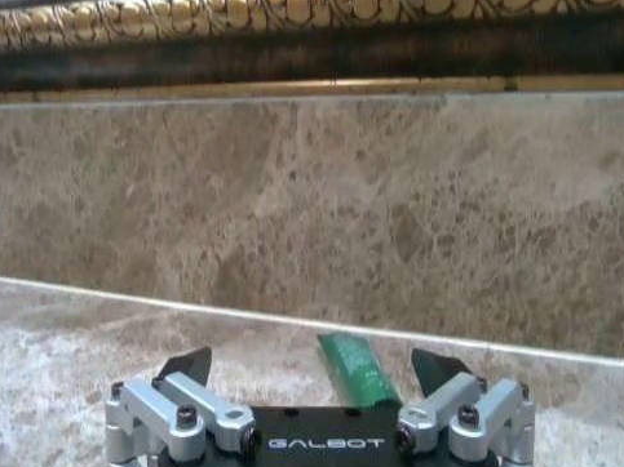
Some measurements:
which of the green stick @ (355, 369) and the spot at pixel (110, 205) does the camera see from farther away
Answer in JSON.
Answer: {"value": "spot at pixel (110, 205)"}
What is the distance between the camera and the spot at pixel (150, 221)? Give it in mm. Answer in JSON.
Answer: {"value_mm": 325}
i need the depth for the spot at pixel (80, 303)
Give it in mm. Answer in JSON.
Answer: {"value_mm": 344}
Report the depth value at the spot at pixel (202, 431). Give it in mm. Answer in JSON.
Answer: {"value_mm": 122}
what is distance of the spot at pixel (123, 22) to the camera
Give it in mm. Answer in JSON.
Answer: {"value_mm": 277}
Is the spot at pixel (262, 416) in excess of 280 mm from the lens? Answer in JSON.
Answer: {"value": false}
